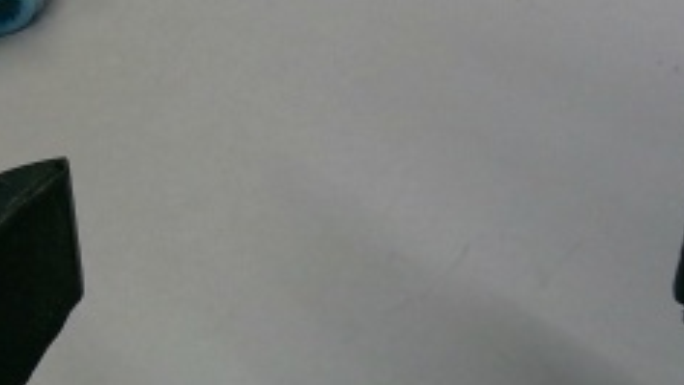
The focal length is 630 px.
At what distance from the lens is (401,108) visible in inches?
7.05

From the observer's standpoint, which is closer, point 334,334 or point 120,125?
point 334,334

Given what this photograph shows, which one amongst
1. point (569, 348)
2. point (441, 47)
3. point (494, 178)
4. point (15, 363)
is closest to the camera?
point (15, 363)

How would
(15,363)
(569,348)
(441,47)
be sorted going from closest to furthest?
(15,363)
(569,348)
(441,47)

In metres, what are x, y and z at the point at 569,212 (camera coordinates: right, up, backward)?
(0.054, -0.005, -0.153)

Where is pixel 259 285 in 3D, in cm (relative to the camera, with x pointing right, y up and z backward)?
(-2.0, -2.2, -15.6)

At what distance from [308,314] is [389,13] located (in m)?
0.104

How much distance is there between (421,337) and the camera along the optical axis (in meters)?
0.142

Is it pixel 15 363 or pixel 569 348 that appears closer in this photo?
pixel 15 363

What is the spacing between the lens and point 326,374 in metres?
0.141

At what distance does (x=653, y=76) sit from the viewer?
0.561 ft

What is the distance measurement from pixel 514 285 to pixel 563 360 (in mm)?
19

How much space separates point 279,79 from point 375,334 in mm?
87

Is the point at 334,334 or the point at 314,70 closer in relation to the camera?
the point at 334,334

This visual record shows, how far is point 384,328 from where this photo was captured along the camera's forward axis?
145 millimetres

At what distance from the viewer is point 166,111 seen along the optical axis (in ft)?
0.634

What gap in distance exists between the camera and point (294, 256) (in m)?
0.159

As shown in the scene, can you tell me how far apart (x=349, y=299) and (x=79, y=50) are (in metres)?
0.139

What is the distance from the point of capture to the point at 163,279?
16.1 centimetres

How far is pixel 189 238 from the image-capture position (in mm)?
166

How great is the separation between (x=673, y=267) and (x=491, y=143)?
0.168ft

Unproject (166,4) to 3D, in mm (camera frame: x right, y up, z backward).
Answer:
(-65, 69, -224)

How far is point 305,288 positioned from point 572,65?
97 millimetres
